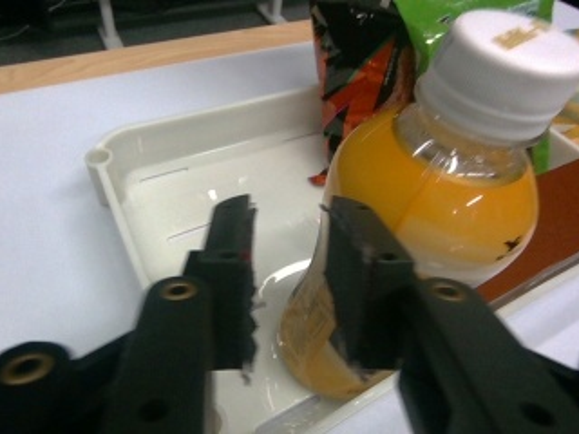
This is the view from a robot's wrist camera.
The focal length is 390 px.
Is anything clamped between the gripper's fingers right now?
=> No, the gap between the fingers is empty, though the right finger is in front of or close to the bottle.
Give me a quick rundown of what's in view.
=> An off-white tray sits on a pale tabletop with a wood-coloured edge, and a white-capped bottle with orange contents or wrapping stands in it. Behind the bottle are some shiny packets, one black and orange-red and one green. Dark gripper fingers reach in from the bottom of the frame.
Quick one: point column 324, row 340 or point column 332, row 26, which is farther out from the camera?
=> point column 332, row 26
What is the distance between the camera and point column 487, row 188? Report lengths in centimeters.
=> It's 10.4 cm away.
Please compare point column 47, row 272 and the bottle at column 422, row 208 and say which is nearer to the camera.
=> The bottle at column 422, row 208 is nearer the lens.
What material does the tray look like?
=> It looks like off-white moulded plastic.
